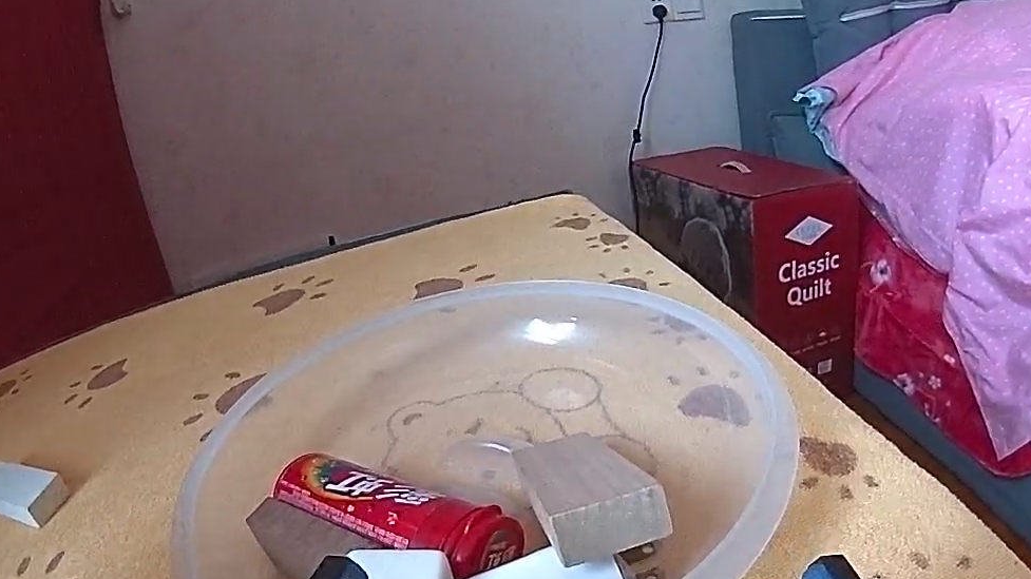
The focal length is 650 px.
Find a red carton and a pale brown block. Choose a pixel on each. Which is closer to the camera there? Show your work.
Red carton: at (769, 232), depth ≈ 118.7 cm
Pale brown block: at (598, 503), depth ≈ 16.0 cm
Depths: 16.0 < 118.7
Closer to the camera: pale brown block
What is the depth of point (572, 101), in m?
1.52
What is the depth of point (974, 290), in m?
0.97
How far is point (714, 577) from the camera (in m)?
0.16
